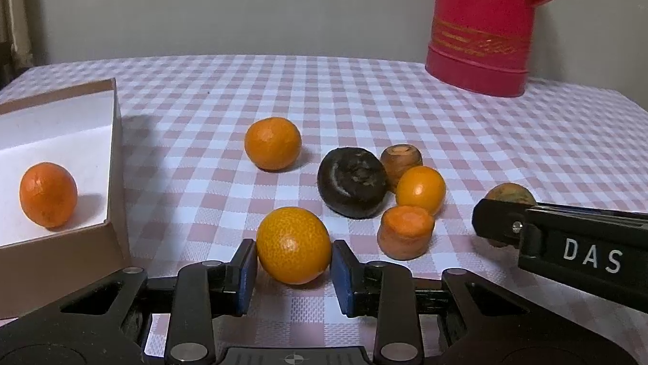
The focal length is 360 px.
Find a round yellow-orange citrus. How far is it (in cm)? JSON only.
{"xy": [293, 240], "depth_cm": 14.0}
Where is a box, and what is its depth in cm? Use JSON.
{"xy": [10, 266], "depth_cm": 11.3}
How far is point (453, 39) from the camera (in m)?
0.408
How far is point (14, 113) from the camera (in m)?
0.252
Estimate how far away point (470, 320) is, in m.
0.068
